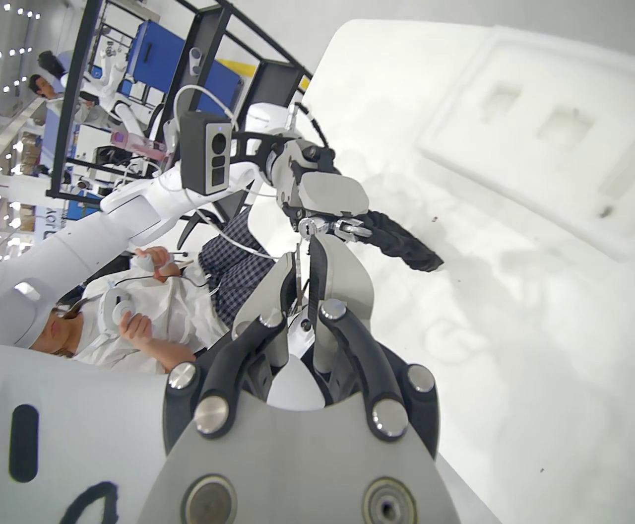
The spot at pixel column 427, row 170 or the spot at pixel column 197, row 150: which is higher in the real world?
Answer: spot at pixel column 197, row 150
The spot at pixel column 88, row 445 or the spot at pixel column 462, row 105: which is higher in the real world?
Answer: spot at pixel column 88, row 445
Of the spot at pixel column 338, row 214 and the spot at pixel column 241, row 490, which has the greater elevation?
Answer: spot at pixel column 241, row 490
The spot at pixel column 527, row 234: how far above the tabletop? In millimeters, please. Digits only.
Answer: 0
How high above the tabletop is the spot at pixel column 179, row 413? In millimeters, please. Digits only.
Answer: 402
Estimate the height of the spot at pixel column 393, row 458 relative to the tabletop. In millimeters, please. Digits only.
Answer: 376
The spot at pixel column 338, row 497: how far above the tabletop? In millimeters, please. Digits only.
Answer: 388
